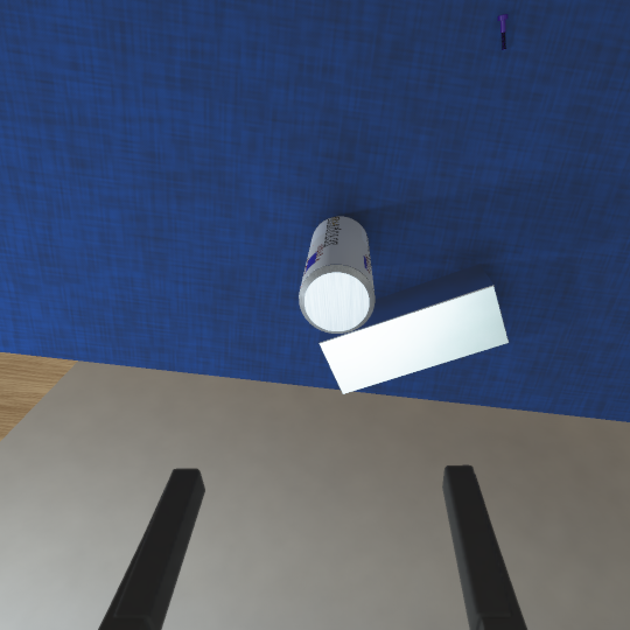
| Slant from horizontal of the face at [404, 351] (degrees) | 0 |
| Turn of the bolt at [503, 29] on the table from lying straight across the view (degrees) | 77 |
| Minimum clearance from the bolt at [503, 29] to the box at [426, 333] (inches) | 7.1 |
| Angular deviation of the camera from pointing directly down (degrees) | 27 |
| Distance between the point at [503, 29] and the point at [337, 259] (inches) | 8.8 |
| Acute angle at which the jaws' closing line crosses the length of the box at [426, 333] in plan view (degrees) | 19 |
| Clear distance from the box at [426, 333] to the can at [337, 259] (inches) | 1.6 |
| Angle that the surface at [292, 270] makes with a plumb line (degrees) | 90 |
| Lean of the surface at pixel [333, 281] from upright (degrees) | 90 |
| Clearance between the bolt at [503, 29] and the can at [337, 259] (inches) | 7.0 |
